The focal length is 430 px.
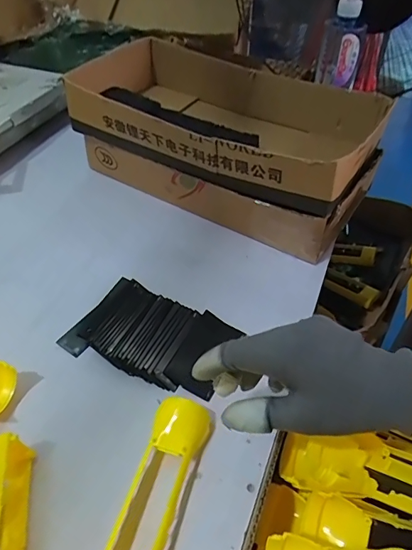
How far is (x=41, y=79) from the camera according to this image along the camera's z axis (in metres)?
0.783

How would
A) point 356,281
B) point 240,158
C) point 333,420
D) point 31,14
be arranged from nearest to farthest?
point 333,420 → point 240,158 → point 356,281 → point 31,14

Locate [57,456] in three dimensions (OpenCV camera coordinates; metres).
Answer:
(-0.132, 0.161, 0.384)

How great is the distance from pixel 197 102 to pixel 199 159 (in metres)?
0.271

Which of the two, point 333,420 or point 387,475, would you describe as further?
point 387,475

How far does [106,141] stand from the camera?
62.8cm

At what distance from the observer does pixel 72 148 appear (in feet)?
2.410

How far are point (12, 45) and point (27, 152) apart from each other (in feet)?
1.130

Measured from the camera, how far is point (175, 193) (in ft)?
2.031

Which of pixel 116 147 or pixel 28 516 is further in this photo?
pixel 116 147

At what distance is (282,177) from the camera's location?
0.493 meters

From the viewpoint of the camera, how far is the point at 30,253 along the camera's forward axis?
636 millimetres

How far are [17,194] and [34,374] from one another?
1.178ft

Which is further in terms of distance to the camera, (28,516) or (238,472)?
(238,472)

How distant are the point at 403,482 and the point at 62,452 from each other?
0.287 m

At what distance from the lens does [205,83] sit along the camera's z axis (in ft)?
2.369

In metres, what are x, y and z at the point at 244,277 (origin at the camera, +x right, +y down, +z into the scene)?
(0.052, 0.003, 0.575)

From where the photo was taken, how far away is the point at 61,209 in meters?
0.679

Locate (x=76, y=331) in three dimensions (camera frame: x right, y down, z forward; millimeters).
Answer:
(-143, 62, 477)

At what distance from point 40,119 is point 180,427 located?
2.033ft

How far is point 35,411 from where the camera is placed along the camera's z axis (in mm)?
411

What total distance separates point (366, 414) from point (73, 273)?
435 millimetres

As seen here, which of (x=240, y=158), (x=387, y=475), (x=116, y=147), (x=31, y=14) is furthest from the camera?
(x=31, y=14)
